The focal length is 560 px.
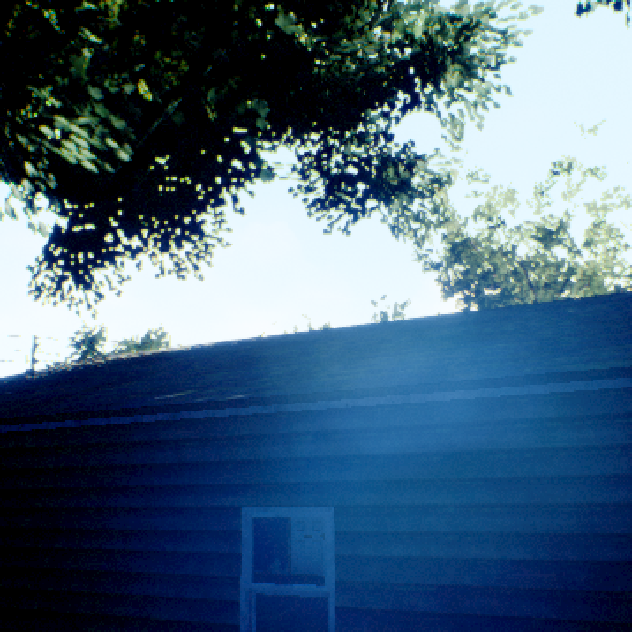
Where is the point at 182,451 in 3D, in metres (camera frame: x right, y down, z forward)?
(-1.42, 1.50, 6.25)

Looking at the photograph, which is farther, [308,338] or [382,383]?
[308,338]

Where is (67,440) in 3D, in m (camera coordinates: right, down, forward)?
(-2.91, 1.53, 7.02)

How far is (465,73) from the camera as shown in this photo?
27.3 metres

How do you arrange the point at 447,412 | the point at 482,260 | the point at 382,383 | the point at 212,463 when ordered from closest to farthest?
1. the point at 382,383
2. the point at 447,412
3. the point at 212,463
4. the point at 482,260

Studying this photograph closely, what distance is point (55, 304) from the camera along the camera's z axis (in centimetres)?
3107

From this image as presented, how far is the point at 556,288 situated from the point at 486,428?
2507 centimetres

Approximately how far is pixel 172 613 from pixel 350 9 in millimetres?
25954

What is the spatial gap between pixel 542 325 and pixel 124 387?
4.82 meters

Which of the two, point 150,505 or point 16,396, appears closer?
point 150,505

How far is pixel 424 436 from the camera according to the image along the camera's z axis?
16.6 ft

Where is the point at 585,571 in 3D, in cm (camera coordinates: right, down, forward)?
(220, 208, 418)

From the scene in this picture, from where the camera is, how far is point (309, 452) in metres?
5.55

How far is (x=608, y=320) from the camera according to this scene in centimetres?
577

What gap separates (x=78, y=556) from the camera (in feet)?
21.5

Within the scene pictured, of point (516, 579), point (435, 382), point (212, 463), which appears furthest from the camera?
point (212, 463)

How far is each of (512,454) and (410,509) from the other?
106cm

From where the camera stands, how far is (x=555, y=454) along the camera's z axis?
451cm

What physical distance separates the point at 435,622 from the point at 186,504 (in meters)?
2.89

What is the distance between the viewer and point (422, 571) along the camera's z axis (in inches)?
188

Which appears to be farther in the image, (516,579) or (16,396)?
(16,396)

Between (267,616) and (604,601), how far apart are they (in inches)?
344

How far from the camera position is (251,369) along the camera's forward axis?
21.0ft
